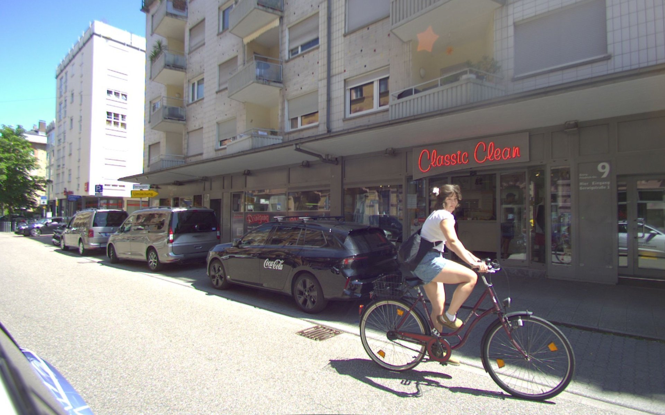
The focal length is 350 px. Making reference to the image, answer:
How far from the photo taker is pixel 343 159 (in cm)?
1165

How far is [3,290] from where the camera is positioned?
22.4 feet

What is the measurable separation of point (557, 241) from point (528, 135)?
271 cm

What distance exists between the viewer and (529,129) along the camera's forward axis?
8076mm

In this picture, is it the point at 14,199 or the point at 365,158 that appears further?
the point at 14,199

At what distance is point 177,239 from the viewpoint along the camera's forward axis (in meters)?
9.31

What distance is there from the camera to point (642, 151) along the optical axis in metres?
6.78

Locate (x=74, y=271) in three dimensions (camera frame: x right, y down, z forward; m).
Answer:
(-7.06, 1.79, 9.66)

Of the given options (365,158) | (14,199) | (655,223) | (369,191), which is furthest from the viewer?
(14,199)

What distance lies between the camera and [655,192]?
275 inches

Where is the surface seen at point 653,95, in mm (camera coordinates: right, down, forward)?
(5805, -1914, 6148)

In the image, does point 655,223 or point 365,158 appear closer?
point 655,223

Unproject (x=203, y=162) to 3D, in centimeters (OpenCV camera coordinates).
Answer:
(-507, -175, 1414)

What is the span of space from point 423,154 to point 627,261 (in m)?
5.04

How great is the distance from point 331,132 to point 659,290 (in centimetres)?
773

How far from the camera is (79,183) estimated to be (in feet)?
111

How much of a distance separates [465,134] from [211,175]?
1246 centimetres

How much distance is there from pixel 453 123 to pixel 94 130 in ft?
112

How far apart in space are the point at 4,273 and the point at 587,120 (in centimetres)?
1439

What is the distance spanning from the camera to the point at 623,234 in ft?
22.7

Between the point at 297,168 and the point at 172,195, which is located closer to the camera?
the point at 297,168

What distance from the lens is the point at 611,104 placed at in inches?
259

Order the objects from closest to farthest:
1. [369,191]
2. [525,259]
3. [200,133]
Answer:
[525,259], [369,191], [200,133]
